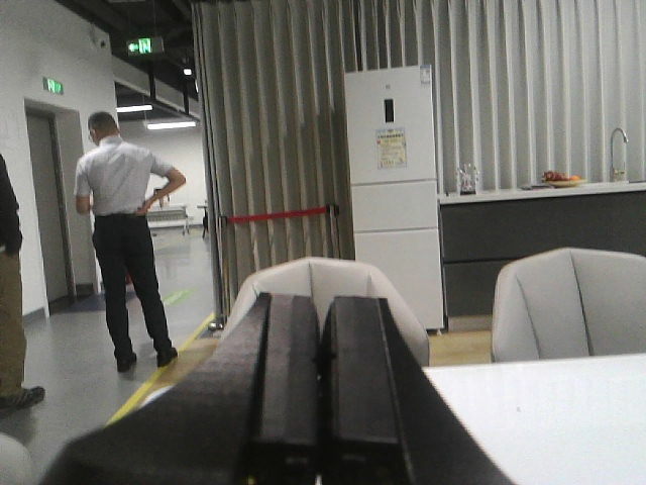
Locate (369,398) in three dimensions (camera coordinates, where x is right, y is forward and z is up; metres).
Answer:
(0.007, 0.080, -0.029)

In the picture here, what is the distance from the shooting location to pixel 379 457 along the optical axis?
71 mm

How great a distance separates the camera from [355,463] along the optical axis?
0.234 feet

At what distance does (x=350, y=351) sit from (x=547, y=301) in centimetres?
113.2

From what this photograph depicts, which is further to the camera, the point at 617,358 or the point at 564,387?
the point at 617,358

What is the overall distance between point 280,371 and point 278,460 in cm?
1.7

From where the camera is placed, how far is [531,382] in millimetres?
856

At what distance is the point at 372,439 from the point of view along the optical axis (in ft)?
0.235

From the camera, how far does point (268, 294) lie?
11.1cm

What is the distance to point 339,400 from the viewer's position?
0.079 meters

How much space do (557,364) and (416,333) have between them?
0.291 metres

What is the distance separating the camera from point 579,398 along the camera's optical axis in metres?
0.783

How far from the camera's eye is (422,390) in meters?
0.083

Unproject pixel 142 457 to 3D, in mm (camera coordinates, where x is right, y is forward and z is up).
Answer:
(-23, 64, -30)

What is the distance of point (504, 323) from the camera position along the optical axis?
105.2 centimetres

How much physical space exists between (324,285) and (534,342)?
488 mm

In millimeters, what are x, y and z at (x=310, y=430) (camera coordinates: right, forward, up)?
(-2, 74, -31)

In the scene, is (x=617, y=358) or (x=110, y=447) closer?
(x=110, y=447)

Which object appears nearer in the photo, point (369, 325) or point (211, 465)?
point (211, 465)

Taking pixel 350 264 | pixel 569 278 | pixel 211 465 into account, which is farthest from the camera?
pixel 350 264

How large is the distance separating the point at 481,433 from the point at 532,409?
113mm

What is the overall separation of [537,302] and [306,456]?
1.139m

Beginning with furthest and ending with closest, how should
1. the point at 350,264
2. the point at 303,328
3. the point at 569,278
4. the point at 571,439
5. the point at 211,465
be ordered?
1. the point at 350,264
2. the point at 569,278
3. the point at 571,439
4. the point at 303,328
5. the point at 211,465
